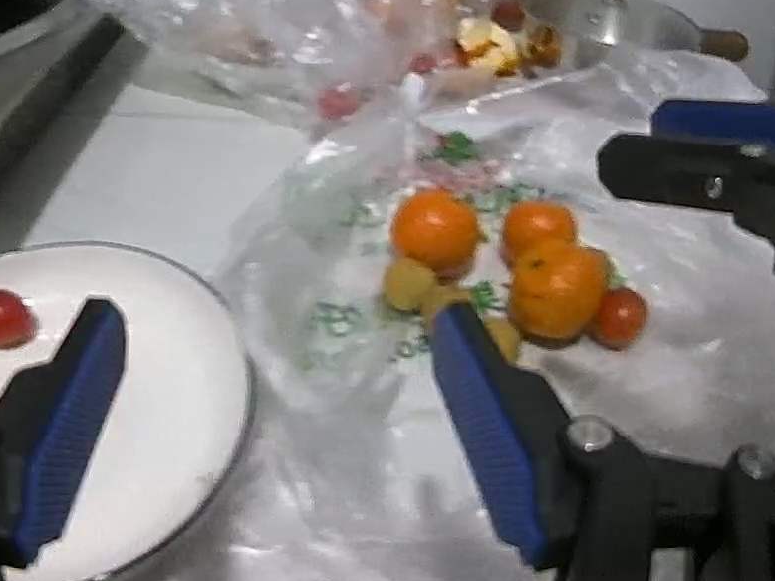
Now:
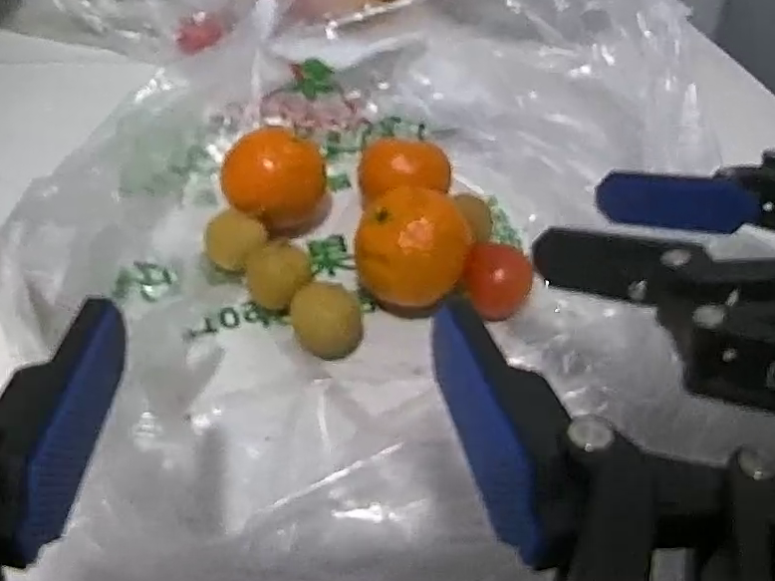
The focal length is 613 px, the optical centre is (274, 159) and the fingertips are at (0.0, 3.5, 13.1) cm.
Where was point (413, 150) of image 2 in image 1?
[550, 211]
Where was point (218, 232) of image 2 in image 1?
[396, 278]
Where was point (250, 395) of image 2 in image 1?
[430, 413]
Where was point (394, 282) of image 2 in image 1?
[548, 318]
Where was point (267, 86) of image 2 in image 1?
[418, 154]
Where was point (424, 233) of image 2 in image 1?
[573, 277]
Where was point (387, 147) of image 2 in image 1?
[527, 209]
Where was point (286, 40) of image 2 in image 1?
[434, 114]
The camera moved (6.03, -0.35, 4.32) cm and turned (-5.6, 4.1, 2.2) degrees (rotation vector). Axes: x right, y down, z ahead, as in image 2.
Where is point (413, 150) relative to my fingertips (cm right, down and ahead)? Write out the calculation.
In image 1: (550, 211)
Lens distortion: too large to triangulate
Estimated depth: about 25.7 cm
Right of the camera: about 6.0 cm
Down from the camera: about -0.4 cm
Offset = (right, down, depth) - fingertips = (6.0, -0.4, 25.7) - (0.0, 3.5, 13.1) = (6.0, -3.9, 12.6) cm
Between the fingers? no
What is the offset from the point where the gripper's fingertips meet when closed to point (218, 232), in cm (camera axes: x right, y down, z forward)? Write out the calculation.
In image 1: (396, 278)
Lens distortion: small
Corrected for the turn = (396, 278) rotated by (5.6, -4.1, -2.2) degrees = (353, 212)
Shift in x = 353 - 218 = 135 px
Pixels from centre = 353 - 274 = 79 px
Depth = (focal length * move right - pixels from centre * move ahead) / shift = (613 * 6.03 - 79 * 4.32) / 135 = (3696.39 - 341.28) / 135 = 3355.11 / 135 = 24.9 cm
Right of the camera = (x - centre x) * depth / focal length = (218 - 274) * 24.9 / 613 = -2.3 cm
Down from the camera = (y - centre y) * depth / focal length = (232 - 159) * 24.9 / 613 = 3.0 cm
Offset = (right, down, depth) - fingertips = (-2.3, 3.0, 24.9) - (0.0, 3.5, 13.1) = (-2.3, -0.5, 11.8) cm
Between the fingers? no
